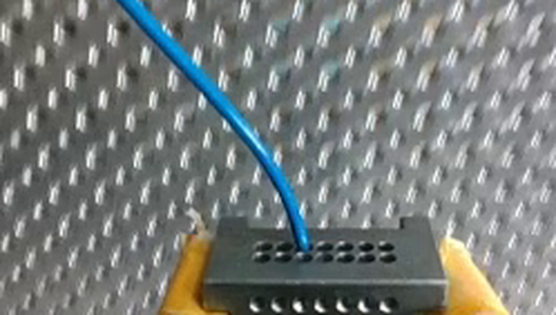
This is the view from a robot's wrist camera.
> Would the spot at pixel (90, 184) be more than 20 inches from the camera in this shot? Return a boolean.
false
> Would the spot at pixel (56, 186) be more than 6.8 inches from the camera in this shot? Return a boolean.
true
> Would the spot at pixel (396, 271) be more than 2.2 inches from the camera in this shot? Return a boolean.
true
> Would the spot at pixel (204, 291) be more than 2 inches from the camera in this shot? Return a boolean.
true
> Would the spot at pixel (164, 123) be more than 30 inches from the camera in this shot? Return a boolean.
false
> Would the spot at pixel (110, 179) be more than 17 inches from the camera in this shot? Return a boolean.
false
